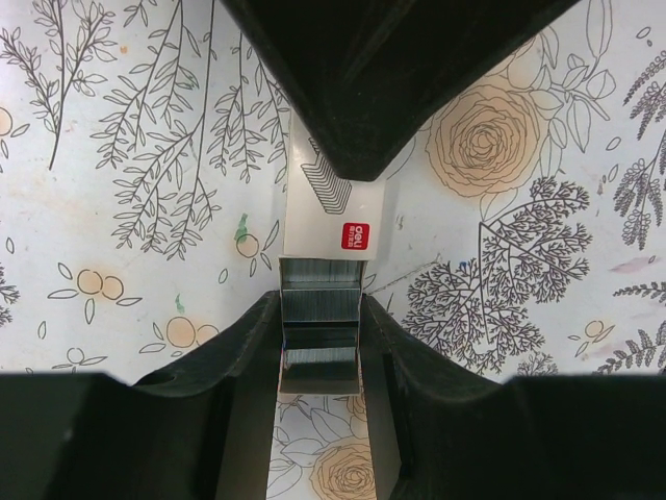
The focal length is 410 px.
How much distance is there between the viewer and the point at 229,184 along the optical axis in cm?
13.8

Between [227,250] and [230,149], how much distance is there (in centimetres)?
3.5

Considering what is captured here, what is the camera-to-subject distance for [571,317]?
0.524ft

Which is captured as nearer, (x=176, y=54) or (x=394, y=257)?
(x=176, y=54)

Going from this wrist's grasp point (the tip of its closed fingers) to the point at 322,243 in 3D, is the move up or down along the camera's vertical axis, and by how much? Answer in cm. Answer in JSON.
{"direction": "up", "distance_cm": 2.1}

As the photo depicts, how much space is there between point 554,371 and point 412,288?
73 millimetres

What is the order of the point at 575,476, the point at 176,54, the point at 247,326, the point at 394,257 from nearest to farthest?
the point at 575,476 < the point at 247,326 < the point at 176,54 < the point at 394,257

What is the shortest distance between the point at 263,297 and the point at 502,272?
0.089m

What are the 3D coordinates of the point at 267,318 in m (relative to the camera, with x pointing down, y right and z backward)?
(0.018, -0.016, -0.113)

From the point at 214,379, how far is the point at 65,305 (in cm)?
10.6

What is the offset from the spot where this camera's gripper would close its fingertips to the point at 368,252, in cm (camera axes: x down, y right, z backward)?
(-1.8, 1.5, 1.9)

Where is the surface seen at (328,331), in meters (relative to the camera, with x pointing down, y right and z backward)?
(0.027, 0.001, -0.140)

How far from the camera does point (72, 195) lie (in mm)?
136

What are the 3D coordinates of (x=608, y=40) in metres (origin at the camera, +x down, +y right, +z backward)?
(-0.069, 0.091, -0.130)

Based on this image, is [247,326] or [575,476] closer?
[575,476]

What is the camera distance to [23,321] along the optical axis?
149mm

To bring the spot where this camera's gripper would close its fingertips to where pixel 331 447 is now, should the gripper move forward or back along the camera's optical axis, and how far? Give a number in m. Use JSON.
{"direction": "forward", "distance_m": 0.023}

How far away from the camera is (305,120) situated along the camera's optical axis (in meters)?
0.089

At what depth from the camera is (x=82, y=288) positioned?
14.6 cm

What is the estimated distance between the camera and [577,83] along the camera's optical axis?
134 millimetres

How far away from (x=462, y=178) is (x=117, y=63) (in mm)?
118

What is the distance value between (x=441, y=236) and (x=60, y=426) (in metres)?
0.133

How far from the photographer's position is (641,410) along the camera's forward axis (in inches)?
1.26

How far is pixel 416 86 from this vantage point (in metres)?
0.085

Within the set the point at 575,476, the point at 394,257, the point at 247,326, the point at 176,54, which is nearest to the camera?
the point at 575,476

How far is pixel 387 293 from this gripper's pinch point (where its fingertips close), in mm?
25
